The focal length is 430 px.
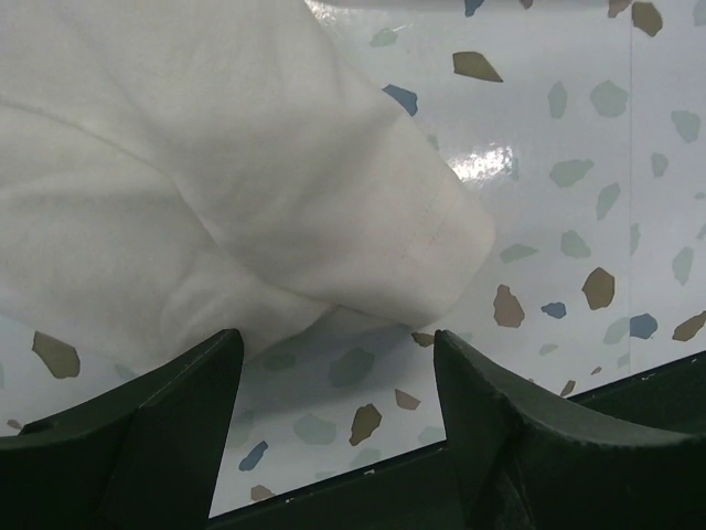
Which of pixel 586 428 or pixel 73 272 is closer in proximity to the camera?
pixel 586 428

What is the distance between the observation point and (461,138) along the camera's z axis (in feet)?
0.469

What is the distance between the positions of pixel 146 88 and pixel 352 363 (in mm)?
112

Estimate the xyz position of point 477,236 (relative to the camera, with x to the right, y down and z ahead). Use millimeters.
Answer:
(39, -10, 142)

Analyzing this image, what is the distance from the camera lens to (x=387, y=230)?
0.440 feet

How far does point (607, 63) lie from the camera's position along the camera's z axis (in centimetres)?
14.4

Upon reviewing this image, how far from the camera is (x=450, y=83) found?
13.6 cm

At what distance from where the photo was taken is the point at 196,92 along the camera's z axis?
4.15 inches

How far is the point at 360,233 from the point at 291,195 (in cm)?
2.5

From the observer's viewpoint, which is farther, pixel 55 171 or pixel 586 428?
pixel 55 171

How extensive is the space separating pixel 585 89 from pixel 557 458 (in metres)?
0.132

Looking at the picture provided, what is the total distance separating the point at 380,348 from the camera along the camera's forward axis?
0.164 metres

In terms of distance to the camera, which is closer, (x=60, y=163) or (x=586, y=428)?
(x=586, y=428)

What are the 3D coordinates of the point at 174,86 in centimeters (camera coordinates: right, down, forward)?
(-4.6, -4.5, 10.6)

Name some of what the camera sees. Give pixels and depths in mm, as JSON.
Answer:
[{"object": "dark rail", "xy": [364, 498], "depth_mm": 186}]

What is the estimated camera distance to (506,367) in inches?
7.03

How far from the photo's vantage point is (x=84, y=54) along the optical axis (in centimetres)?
11.5

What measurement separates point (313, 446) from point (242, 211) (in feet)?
0.346
